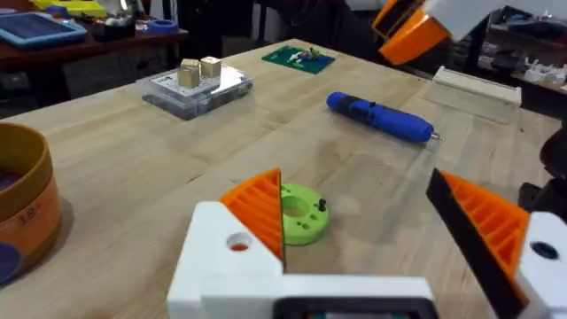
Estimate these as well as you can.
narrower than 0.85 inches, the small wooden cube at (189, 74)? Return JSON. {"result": false}
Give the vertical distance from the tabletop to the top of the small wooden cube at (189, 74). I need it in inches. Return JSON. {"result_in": 2.9}
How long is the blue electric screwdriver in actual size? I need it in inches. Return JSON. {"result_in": 9.0}
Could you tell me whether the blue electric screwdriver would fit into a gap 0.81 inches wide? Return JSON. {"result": false}
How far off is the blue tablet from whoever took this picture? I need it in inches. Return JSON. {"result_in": 42.9}
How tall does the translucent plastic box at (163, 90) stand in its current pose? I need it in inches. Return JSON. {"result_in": 1.5}
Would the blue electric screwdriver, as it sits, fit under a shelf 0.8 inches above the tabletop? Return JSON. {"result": false}
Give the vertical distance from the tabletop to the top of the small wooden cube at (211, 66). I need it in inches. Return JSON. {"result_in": 2.7}
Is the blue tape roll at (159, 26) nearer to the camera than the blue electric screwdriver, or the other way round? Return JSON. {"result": "blue electric screwdriver"}
